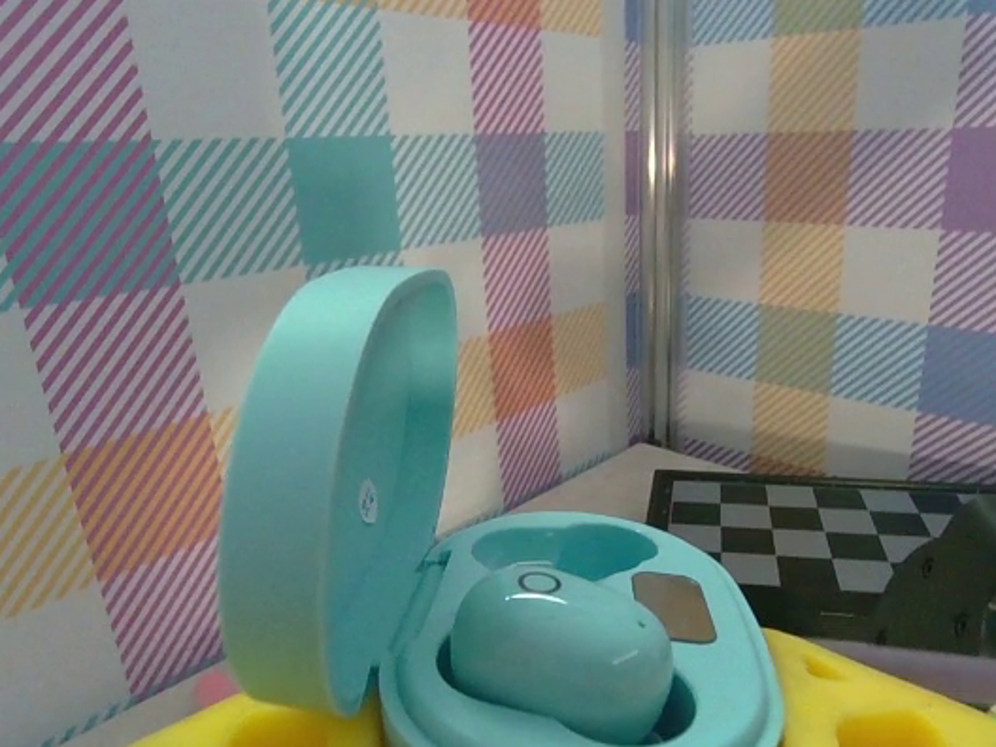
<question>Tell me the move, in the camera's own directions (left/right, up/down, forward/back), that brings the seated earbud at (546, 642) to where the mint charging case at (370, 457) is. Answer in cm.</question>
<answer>left: 2.1 centimetres; up: 1.4 centimetres; forward: 2.0 centimetres</answer>
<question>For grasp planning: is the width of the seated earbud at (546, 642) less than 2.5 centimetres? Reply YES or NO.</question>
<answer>YES</answer>
